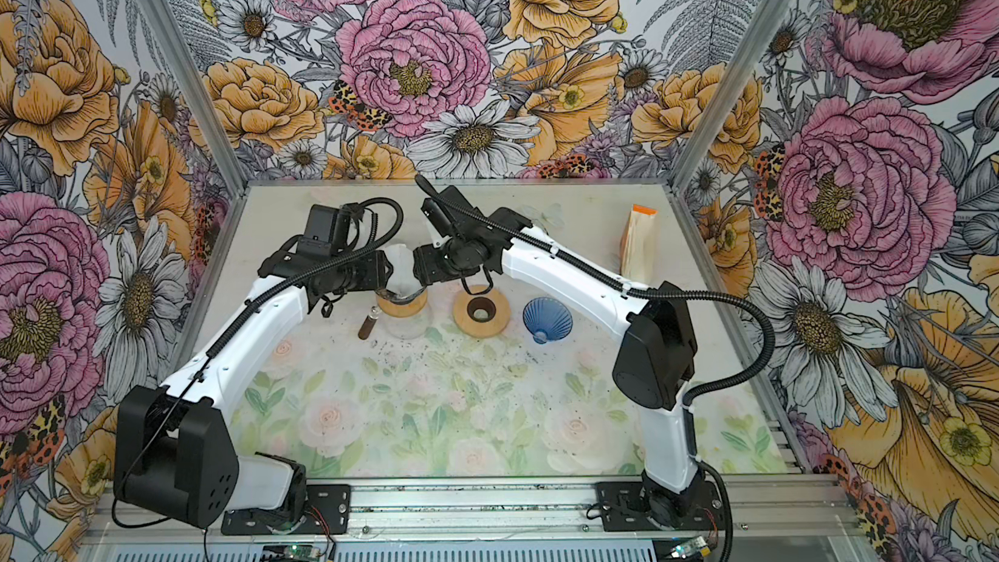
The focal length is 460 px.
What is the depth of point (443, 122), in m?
1.133
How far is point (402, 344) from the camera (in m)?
0.942
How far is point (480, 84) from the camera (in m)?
1.052
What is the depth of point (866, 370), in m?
0.735
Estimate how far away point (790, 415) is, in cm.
89.5
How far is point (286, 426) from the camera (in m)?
0.843
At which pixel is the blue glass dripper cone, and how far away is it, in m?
(544, 326), 0.950 m
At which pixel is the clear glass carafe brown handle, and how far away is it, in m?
(400, 322), 0.966 m
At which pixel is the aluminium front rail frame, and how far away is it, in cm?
(833, 518), 75.1 cm
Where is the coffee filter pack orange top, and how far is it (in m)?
(635, 250), 1.003 m
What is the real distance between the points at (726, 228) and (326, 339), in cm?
94.5
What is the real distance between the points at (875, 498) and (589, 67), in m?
0.906
